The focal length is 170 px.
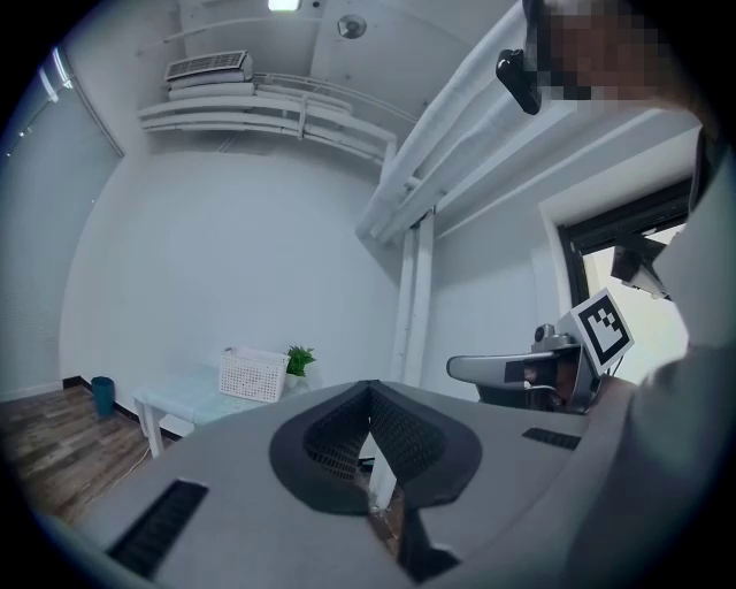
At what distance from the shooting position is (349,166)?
154.6 cm

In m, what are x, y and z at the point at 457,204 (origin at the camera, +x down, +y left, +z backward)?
(-0.568, -0.552, -0.933)

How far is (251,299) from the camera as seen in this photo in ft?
3.57

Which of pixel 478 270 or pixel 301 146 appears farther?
pixel 301 146

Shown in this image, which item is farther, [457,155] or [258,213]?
[258,213]

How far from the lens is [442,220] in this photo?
3.608ft

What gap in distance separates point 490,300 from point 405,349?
546 millimetres

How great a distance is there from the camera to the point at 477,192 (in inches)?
31.90

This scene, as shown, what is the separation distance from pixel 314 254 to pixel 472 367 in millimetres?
1316

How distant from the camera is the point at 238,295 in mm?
1061

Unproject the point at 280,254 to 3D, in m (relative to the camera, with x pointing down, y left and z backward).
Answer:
(-0.308, 0.656, -1.203)

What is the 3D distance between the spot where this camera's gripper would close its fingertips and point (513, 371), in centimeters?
12.2

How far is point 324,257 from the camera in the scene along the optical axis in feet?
4.33

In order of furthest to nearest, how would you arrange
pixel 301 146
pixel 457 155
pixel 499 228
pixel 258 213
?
pixel 301 146 → pixel 258 213 → pixel 499 228 → pixel 457 155

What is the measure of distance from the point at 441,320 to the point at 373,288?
0.60 meters

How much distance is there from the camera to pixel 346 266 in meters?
1.37

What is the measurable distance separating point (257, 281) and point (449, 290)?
130.9cm

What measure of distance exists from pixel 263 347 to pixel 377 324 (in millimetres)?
866

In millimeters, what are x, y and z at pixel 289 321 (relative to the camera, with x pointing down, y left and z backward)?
(182, 554, -1159)

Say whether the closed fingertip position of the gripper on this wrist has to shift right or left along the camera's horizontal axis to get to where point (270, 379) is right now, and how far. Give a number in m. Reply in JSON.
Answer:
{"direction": "left", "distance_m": 0.479}

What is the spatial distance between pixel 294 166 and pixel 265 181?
0.33 m

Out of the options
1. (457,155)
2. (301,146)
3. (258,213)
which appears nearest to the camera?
(457,155)

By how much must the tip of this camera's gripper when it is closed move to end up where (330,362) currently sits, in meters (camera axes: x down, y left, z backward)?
(0.440, 0.280, -1.104)

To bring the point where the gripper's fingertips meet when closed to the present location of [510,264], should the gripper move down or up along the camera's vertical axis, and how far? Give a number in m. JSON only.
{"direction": "up", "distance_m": 0.201}

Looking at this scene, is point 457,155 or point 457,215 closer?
point 457,155

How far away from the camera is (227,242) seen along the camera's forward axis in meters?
1.07

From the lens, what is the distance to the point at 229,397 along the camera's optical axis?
0.64m
